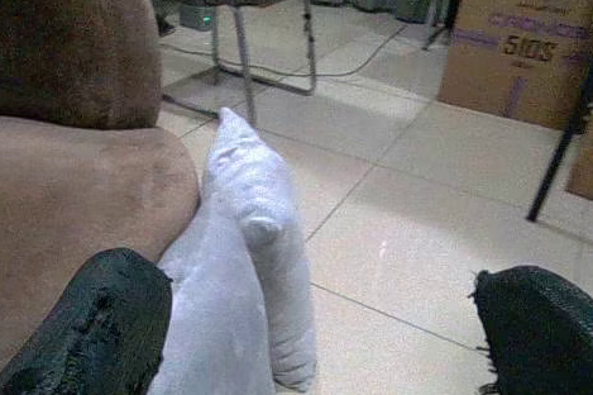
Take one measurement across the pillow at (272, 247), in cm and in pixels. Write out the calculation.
Actual size: about 42.9 cm
Opposite edges: (221, 110), (315, 362)
Size in the image = sqrt((315 - 221)^2 + (362 - 110)^2) = 269 px
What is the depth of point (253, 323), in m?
0.514
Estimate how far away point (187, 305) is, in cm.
44.8
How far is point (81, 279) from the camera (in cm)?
8.2
